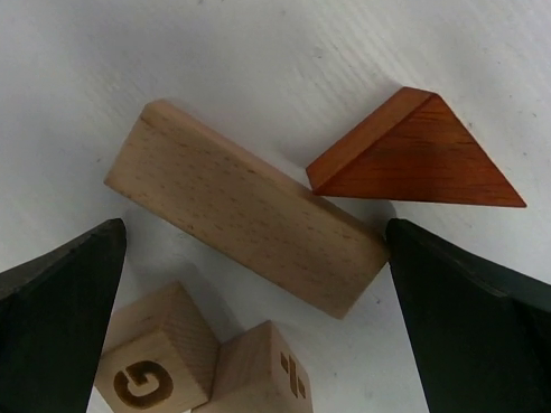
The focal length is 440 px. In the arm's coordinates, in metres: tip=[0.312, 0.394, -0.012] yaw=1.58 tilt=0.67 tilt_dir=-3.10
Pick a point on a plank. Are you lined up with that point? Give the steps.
Plank: pixel (246, 222)
Where the gripper would land if lowered straight down: (259, 217)
Error right in the image ≈ -0.003 m
Error up in the image ≈ 0.004 m
Image right, in the arm's axes = (cos(yaw), sin(yaw)) = (cos(1.58), sin(1.58)) = (-0.009, 1.000)
Image up, in the arm's axes = (-sin(yaw), cos(yaw)) = (-1.000, -0.009)
Move = error right · image right + error up · image up = -0.003 · (-0.009, 1.000) + 0.004 · (-1.000, -0.009) = (-0.004, -0.003) m
New position = tip + move = (0.312, 0.394) + (-0.004, -0.003) = (0.308, 0.391) m
Distance to move = √((-0.004)² + (-0.003)²) = 0.005 m
Lined up (within 0.02 m)? 0.005 < 0.02, so yes
